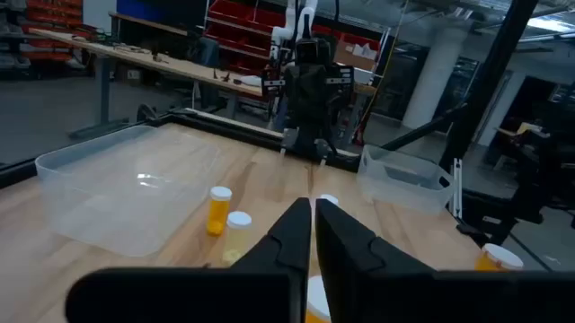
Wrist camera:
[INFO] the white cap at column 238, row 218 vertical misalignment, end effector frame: down by 113 millimeters
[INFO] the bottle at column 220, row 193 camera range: 369 millimeters
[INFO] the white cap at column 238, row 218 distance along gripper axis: 191 millimeters
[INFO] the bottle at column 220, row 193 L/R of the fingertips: left
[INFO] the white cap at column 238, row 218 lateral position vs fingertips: left by 68 millimeters
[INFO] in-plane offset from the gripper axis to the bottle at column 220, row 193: left by 98 millimeters, down by 104 millimeters
